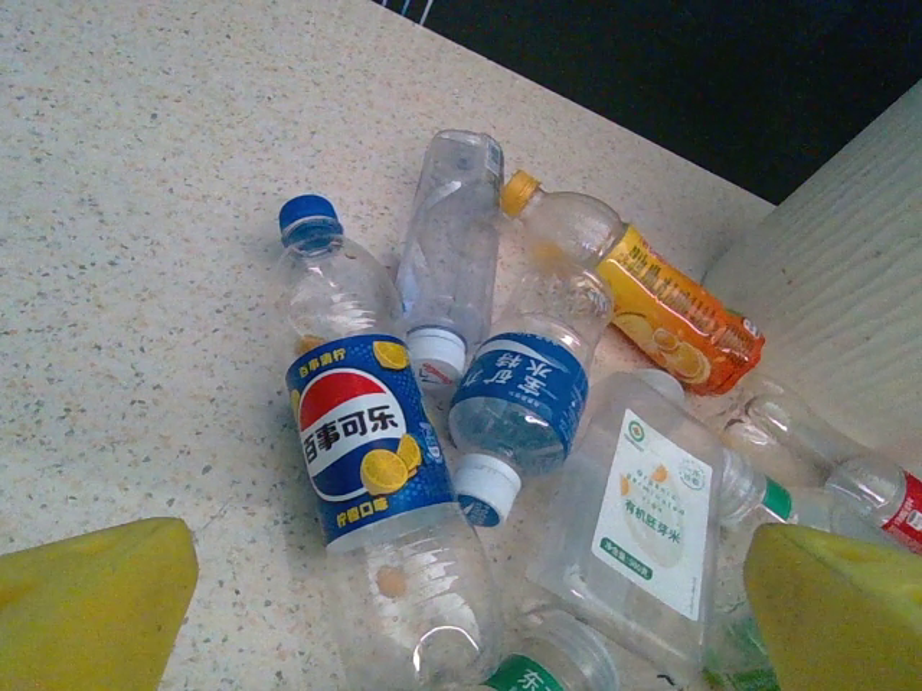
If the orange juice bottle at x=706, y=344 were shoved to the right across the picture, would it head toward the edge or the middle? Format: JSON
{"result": "the edge"}
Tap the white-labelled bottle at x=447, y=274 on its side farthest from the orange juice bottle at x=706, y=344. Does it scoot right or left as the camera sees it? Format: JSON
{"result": "right"}
